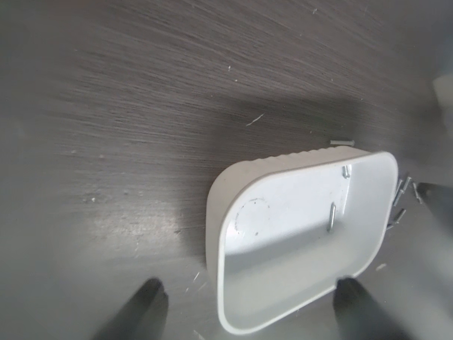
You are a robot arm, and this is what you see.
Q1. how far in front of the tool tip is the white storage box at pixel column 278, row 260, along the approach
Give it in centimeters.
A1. 16.7 cm

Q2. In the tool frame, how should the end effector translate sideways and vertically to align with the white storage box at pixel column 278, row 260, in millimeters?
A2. right 45 mm, then down 167 mm

